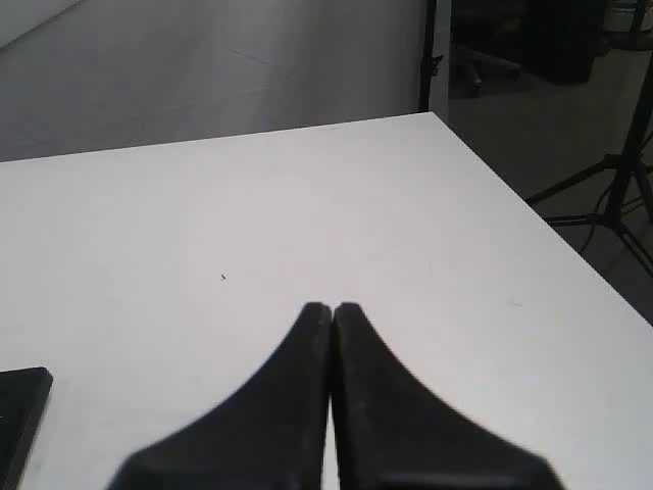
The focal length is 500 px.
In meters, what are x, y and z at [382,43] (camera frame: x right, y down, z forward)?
(0.129, -0.413, 1.149)

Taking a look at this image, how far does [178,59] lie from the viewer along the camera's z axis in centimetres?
100.2

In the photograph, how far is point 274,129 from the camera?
1.147 m

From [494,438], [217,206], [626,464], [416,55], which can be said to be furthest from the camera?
[416,55]

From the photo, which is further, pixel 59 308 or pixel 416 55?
pixel 416 55

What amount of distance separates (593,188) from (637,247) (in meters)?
0.863

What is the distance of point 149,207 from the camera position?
1.713 feet

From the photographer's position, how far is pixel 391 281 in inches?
15.88

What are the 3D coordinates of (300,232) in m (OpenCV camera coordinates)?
(-0.023, 0.007, 0.470)

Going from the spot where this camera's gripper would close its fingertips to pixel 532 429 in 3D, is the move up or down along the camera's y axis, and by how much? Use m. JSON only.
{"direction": "down", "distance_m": 0.082}

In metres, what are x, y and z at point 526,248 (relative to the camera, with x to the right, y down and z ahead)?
(0.170, 0.020, 0.426)

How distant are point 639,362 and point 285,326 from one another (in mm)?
233

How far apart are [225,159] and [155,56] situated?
19.44 inches

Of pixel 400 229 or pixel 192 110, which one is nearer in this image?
pixel 400 229

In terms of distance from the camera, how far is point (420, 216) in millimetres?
479

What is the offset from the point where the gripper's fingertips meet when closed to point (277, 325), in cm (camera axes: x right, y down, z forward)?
(-3.7, 4.0, 25.0)

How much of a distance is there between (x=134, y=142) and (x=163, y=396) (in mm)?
822

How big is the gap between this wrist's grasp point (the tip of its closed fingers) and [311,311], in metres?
0.018

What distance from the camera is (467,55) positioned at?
146.16 inches

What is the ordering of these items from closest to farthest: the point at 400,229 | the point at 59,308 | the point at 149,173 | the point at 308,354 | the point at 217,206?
the point at 308,354 → the point at 59,308 → the point at 400,229 → the point at 217,206 → the point at 149,173

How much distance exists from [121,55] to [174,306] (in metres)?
0.737

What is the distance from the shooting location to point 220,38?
101.0cm

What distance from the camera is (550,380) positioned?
31.4 centimetres

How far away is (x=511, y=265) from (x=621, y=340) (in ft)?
0.313

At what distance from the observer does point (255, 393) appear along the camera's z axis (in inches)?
3.01

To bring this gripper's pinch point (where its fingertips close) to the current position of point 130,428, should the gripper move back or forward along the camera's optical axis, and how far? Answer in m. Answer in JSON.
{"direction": "forward", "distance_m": 0.185}

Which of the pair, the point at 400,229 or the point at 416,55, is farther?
the point at 416,55
